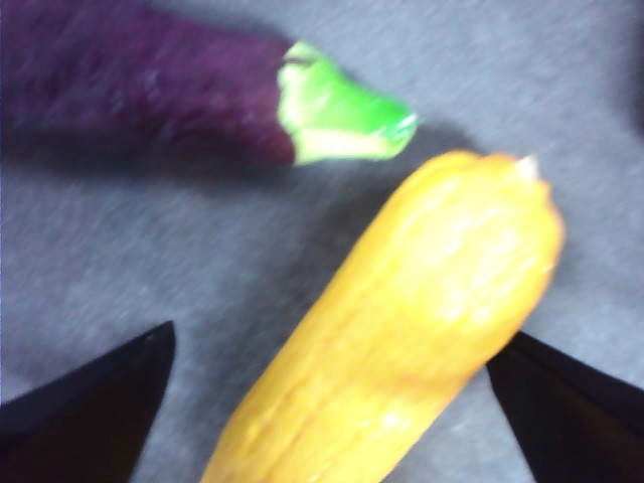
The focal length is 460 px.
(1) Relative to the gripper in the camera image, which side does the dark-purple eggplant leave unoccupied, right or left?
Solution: right
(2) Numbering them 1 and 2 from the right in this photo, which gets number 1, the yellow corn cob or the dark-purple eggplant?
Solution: the yellow corn cob
